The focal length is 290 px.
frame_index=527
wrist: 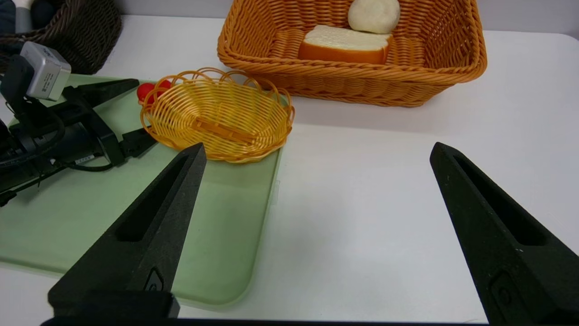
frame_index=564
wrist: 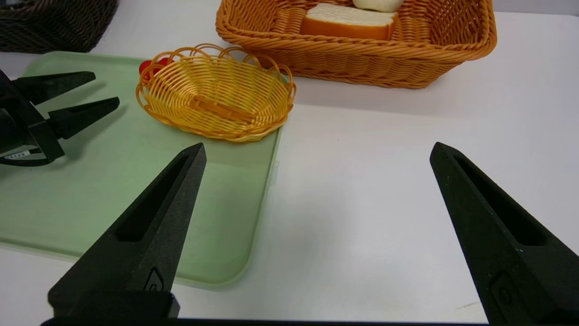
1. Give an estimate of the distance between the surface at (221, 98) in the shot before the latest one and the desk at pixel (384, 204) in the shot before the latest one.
23.8 cm
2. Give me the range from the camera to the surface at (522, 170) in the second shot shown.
31.6 cm
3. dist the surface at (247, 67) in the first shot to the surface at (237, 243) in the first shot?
19.2 cm
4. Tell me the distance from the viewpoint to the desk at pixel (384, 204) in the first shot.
32.6 cm
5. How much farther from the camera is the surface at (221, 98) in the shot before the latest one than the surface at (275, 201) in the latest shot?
6.2 cm
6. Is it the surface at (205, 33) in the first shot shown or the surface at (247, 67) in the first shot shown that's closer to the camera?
the surface at (247, 67) in the first shot shown
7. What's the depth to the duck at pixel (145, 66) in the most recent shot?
36.2 cm
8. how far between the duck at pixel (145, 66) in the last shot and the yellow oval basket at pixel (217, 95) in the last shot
9.6 cm
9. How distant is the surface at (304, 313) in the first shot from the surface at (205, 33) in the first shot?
44.2 cm
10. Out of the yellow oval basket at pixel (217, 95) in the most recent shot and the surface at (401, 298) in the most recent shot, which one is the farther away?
the yellow oval basket at pixel (217, 95) in the most recent shot
